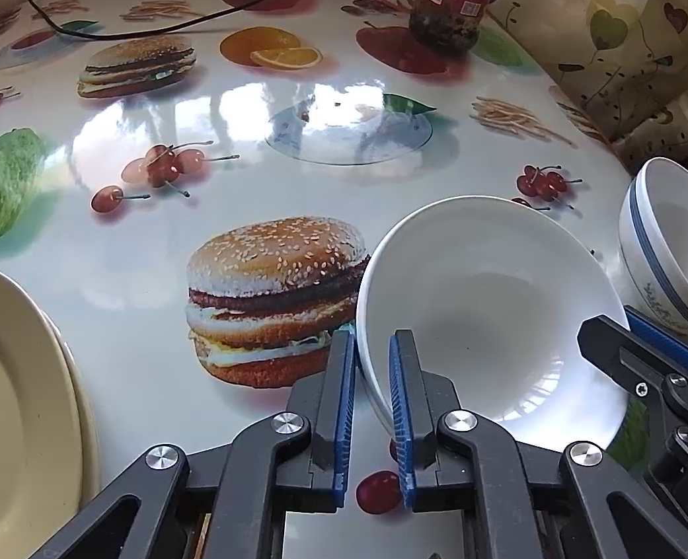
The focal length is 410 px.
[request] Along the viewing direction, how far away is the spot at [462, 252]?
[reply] 15.1 cm
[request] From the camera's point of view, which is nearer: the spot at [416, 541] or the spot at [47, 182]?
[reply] the spot at [416, 541]
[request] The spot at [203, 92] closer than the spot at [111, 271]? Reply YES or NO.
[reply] NO
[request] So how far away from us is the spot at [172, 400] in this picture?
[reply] 15.6 cm
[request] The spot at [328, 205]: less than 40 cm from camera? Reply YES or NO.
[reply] YES
